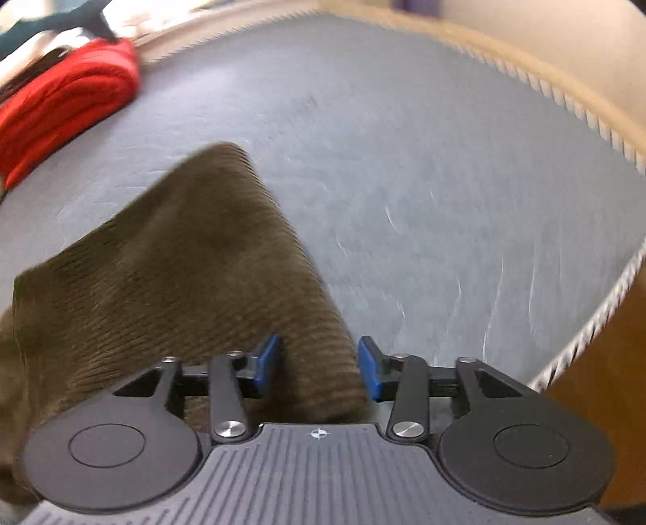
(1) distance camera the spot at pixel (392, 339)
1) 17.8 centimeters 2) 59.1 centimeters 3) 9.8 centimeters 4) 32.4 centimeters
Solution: 1) 17.8 centimeters
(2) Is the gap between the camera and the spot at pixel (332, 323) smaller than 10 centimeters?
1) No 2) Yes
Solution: 1) No
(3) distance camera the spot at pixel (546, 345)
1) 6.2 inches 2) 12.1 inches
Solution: 1) 6.2 inches
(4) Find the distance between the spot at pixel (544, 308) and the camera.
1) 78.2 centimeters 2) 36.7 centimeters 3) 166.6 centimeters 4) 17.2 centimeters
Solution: 4) 17.2 centimeters
